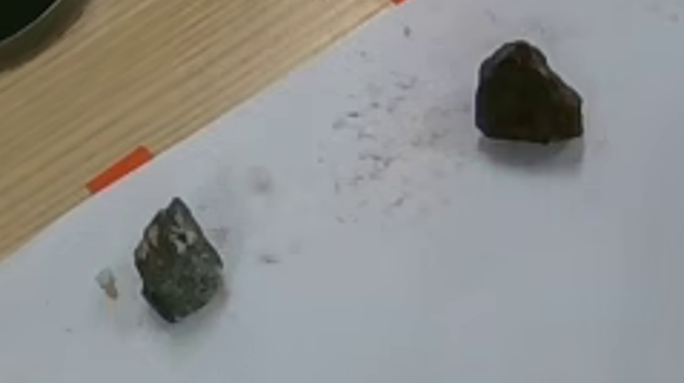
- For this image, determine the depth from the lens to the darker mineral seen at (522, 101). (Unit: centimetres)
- 27.9 cm.
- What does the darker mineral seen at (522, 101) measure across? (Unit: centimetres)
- Looks like 2.4 cm.
